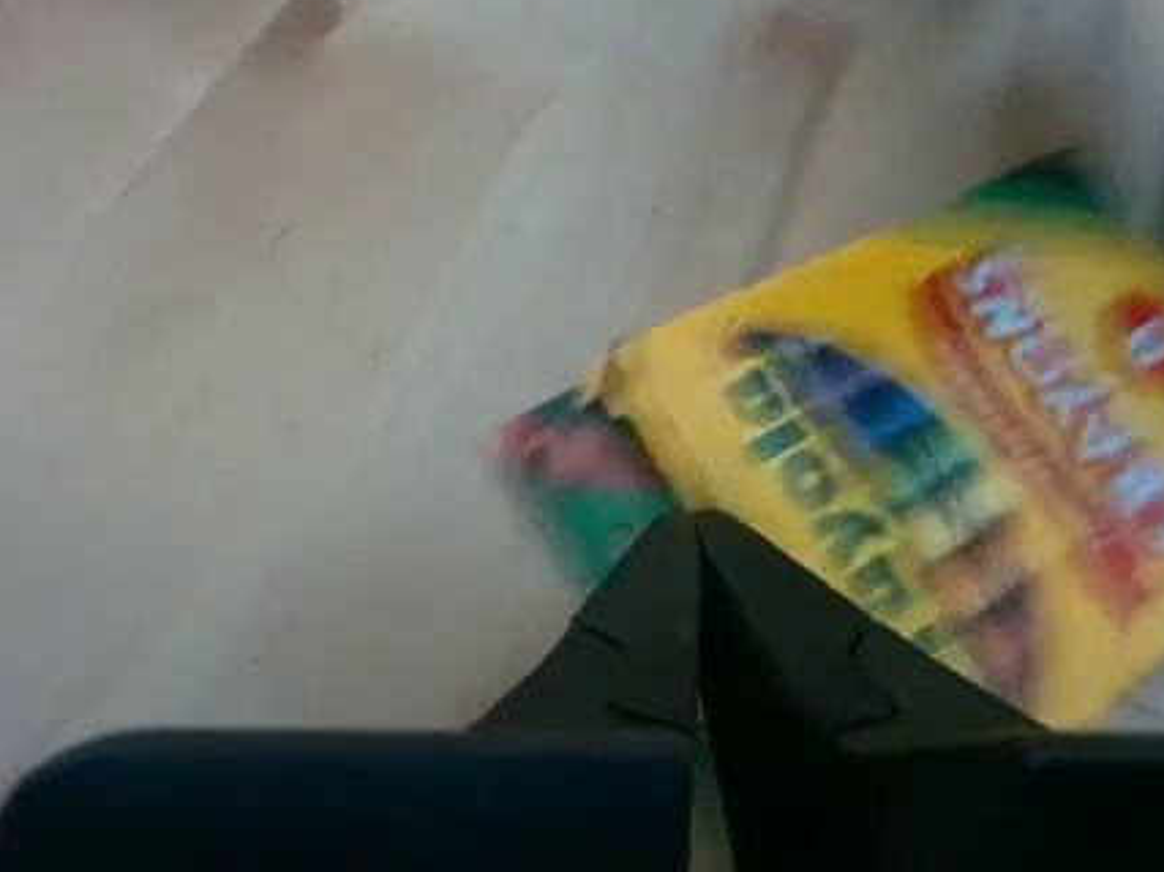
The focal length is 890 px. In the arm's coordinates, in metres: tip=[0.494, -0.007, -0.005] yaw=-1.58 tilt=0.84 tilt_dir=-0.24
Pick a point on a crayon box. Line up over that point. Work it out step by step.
Crayon box: at (977, 448)
Going straight down, the gripper lands at: (683, 555)
Offset right in the image ≈ 0.038 m
Offset up in the image ≈ 0.013 m
Image right, in the arm's axes = (cos(yaw), sin(yaw)) = (cos(-1.58), sin(-1.58)) = (-0.009, -1.000)
Image up, in the arm's axes = (-sin(yaw), cos(yaw)) = (1.000, -0.009)
Move = offset right · image right + offset up · image up = 0.038 · (-0.009, -1.000) + 0.013 · (1.000, -0.009) = (0.013, -0.038) m
Goal = tip + move = (0.494, -0.007) + (0.013, -0.038) = (0.507, -0.045) m
Length of the move = √(0.013² + (-0.038)²) = 0.040 m
Lined up before moving (within 0.02 m)? 0.040 ≥ 0.02, so no
